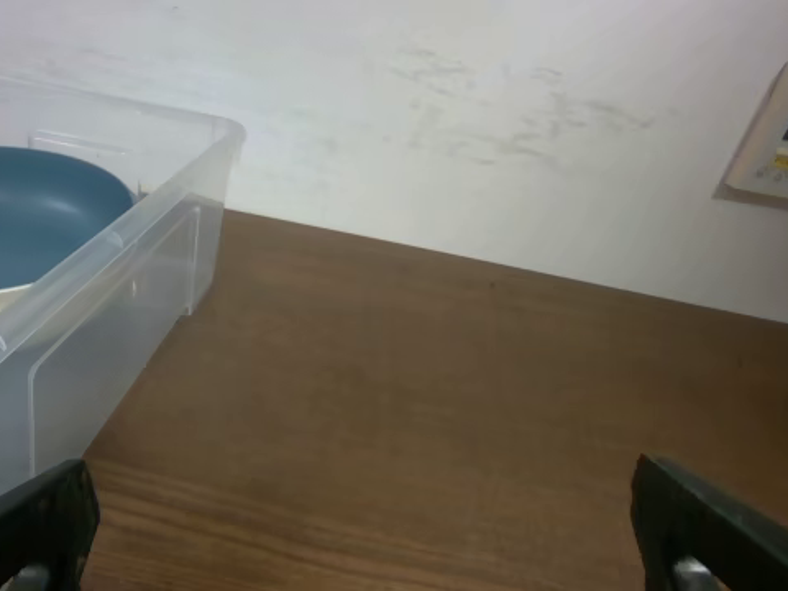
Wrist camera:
**Which is nearer the fingertip pads, the blue bowl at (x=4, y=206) or the container at (x=18, y=393)?**
the container

